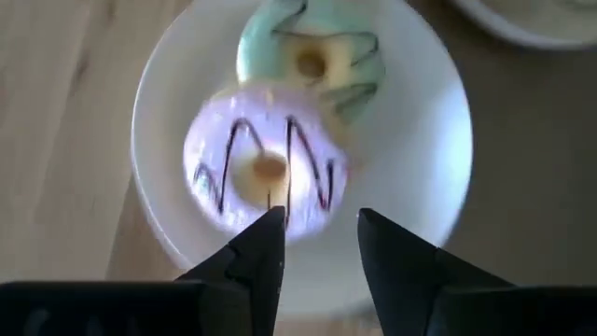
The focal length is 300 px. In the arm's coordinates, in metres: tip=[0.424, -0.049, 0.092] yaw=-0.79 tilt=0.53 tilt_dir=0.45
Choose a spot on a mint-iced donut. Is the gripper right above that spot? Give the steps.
Mint-iced donut: at (308, 57)
Where the gripper would land: (312, 222)
Gap right in the picture ≈ 0.002 m
Gap up in the picture ≈ 0.089 m
Picture right, in the arm's axes = (cos(yaw), sin(yaw)) = (cos(-0.79), sin(-0.79)) = (0.704, -0.710)
Picture up, in the arm's axes = (-sin(yaw), cos(yaw)) = (0.710, 0.704)
Move = gap right · picture right + gap up · picture up = 0.002 · (0.704, -0.710) + 0.089 · (0.710, 0.704) = (0.065, 0.061) m
New position = tip + move = (0.424, -0.049) + (0.065, 0.061) = (0.489, 0.012) m
Length of the move = √(0.065² + 0.061²) = 0.089 m
Lined up (within 0.02 m)? 0.089 ≥ 0.02, so no
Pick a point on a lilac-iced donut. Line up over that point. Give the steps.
Lilac-iced donut: at (266, 168)
Where the gripper would land: (312, 222)
Gap right in the picture ≈ -0.021 m
Gap up in the picture ≈ 0.024 m
Picture right, in the arm's axes = (cos(yaw), sin(yaw)) = (cos(-0.79), sin(-0.79)) = (0.704, -0.710)
Picture up, in the arm's axes = (-sin(yaw), cos(yaw)) = (0.710, 0.704)
Move = gap right · picture right + gap up · picture up = -0.021 · (0.704, -0.710) + 0.024 · (0.710, 0.704) = (0.002, 0.032) m
New position = tip + move = (0.424, -0.049) + (0.002, 0.032) = (0.426, -0.017) m
Length of the move = √(0.002² + 0.032²) = 0.032 m
Lined up already (within 0.02 m)? 0.032 ≥ 0.02, so no
